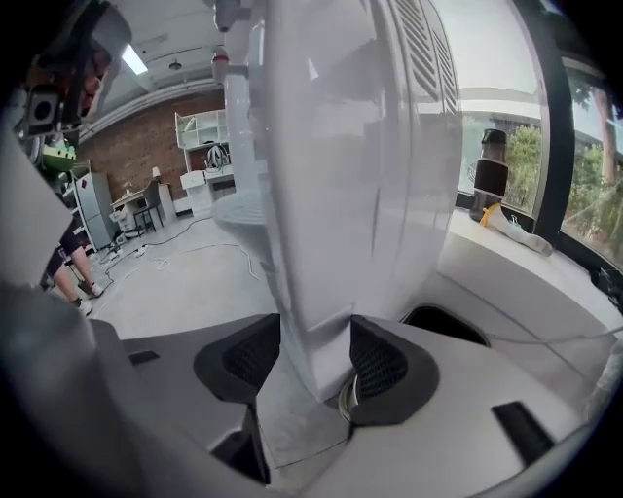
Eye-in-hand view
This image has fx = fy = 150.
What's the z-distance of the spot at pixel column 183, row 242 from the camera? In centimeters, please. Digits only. 125.3
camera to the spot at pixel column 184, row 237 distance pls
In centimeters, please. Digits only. 136.4
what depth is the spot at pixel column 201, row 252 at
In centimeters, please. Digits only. 103.5
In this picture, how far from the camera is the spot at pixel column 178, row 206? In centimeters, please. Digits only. 244.4
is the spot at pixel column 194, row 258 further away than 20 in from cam Yep
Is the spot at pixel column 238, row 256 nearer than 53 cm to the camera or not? Nope
